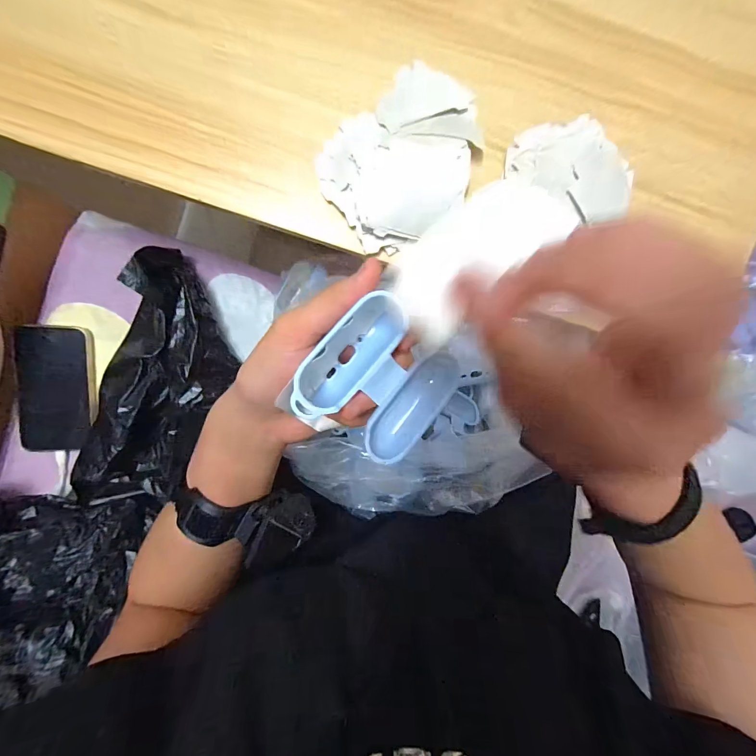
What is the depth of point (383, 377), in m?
0.158
